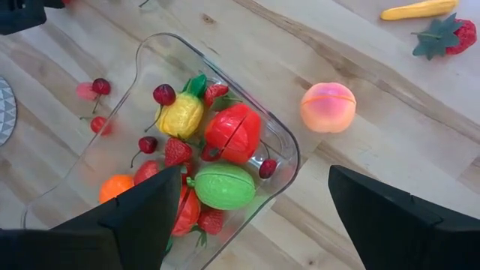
> Should a centred tool travel towards or away from the left side of the frame to grab the round pink-orange toy peach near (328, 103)? Format: JSON
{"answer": "away from"}
> If a line-scan sensor read this frame column by column starting from the right edge, which would it capture first, the pink fruit near (85, 93) or the round pink-orange toy peach? Format: JSON
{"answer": "the round pink-orange toy peach"}
> Suppose a robot must pull the pink fruit near (85, 93), not push it, so it lines up with the image centre. Which side of the pink fruit near (85, 93) should the gripper hold, left or right? Format: JSON
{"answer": "right"}
